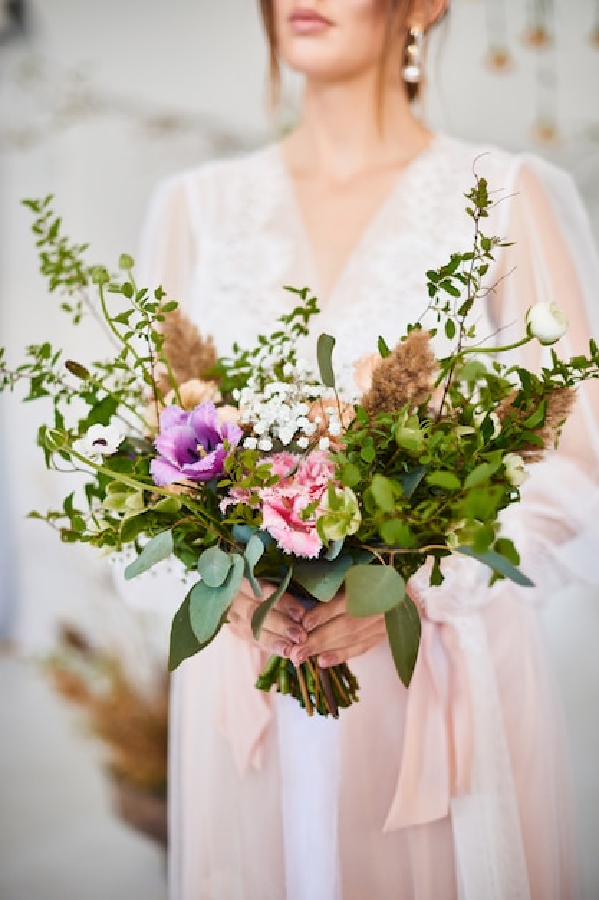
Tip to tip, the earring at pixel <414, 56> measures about 6 cm.
